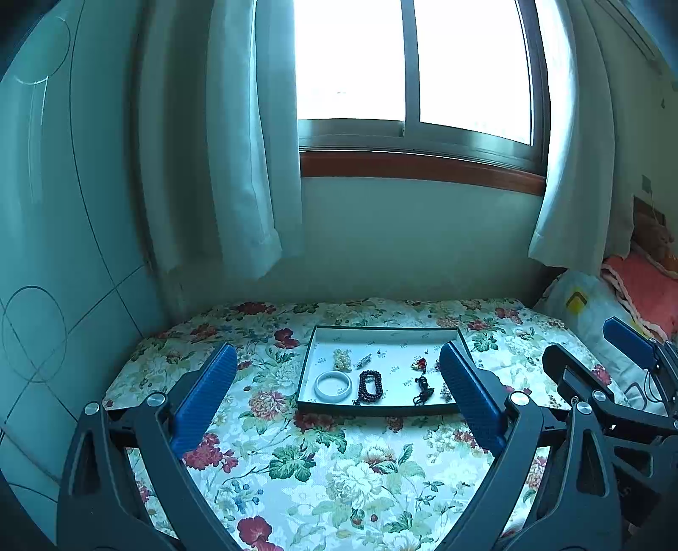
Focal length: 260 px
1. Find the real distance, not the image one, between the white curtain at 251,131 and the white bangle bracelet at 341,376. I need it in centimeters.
52.5 cm
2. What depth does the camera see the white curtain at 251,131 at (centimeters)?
46.1 cm
